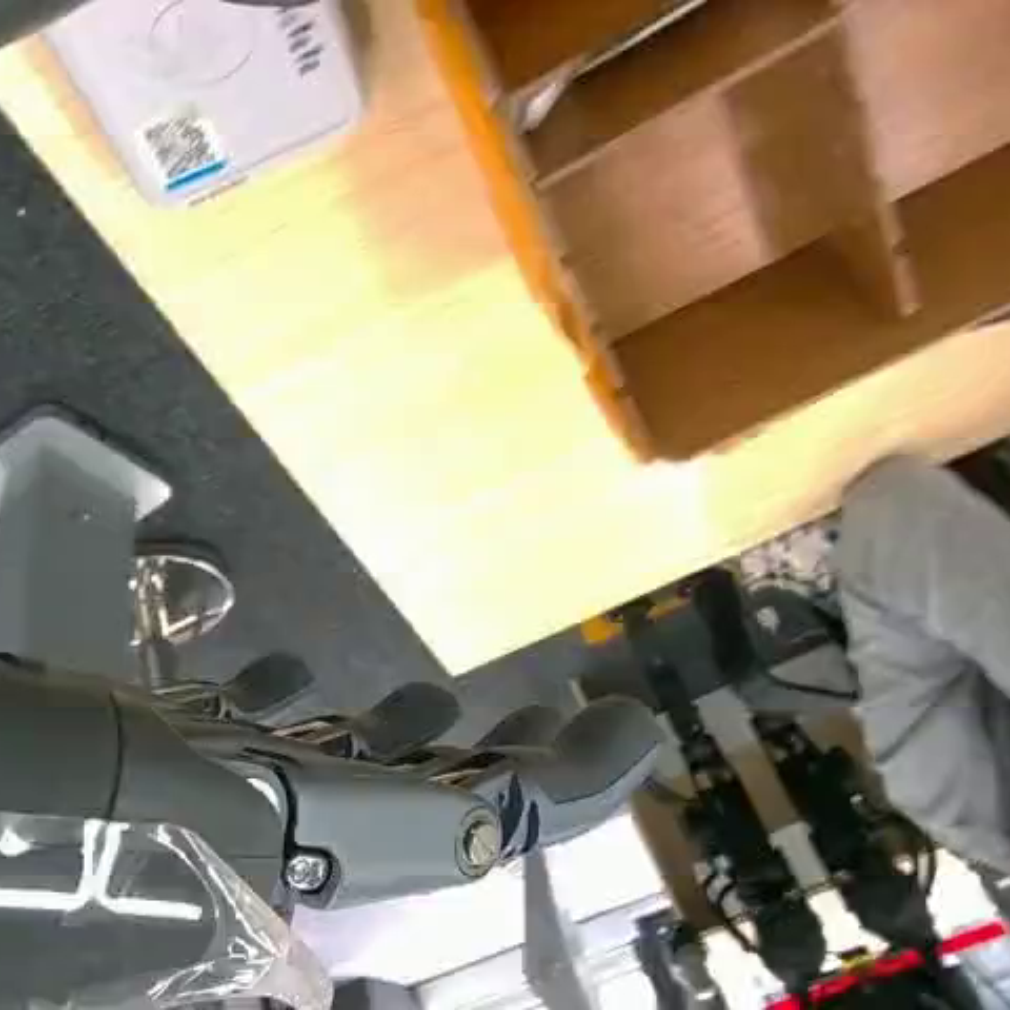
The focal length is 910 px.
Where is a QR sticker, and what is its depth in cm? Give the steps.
Location: (179, 135)
Edge pixels: (171, 116), (197, 178)
Span in the image = √((197 - 171)² + (178 - 116)²) = 67 px
Real span ≈ 2.0 cm
Depth = focal length × real span / span in the image = 910 × 2.0 / 67 = 27.2 cm
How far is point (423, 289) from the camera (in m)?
0.404
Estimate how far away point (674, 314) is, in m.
0.345
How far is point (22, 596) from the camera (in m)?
1.209
